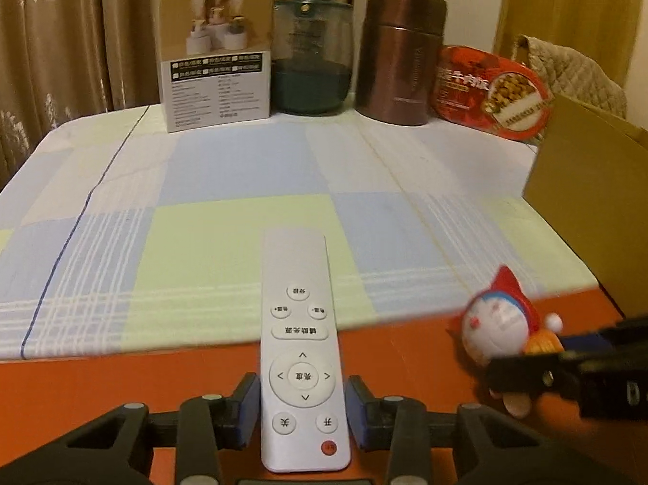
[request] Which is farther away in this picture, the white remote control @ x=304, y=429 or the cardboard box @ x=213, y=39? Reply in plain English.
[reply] Between the white remote control @ x=304, y=429 and the cardboard box @ x=213, y=39, the greater distance from the camera belongs to the cardboard box.
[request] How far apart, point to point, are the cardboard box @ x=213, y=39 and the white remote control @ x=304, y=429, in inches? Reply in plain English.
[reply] The white remote control @ x=304, y=429 lies at a distance from the cardboard box @ x=213, y=39 of about 15.7 in.
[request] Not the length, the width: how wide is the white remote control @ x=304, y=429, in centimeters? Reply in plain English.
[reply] Side to side, the width of the white remote control @ x=304, y=429 is about 3.6 cm.
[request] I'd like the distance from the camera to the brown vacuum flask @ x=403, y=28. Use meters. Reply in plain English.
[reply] From the viewpoint of this photo, the brown vacuum flask @ x=403, y=28 is 0.348 m away.
